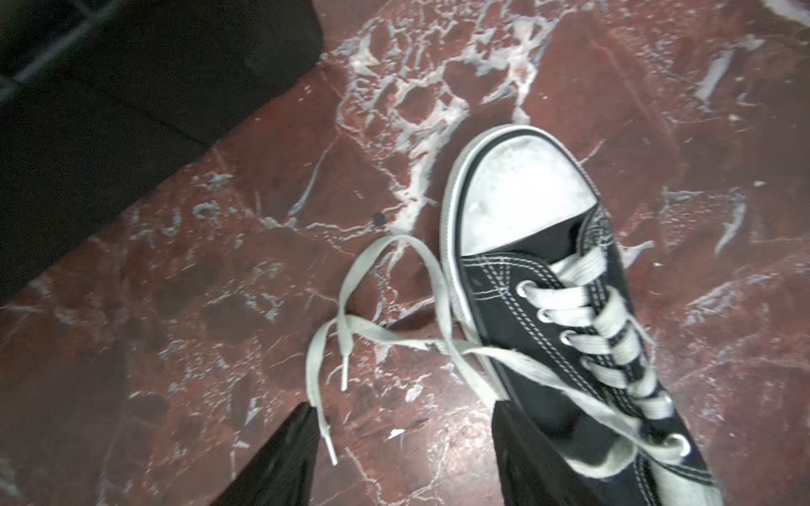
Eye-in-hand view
Using the camera axes x right, y down, z forward, what are the x, y, z coordinates of the black sneaker in millimetres?

(64, 7, 141)

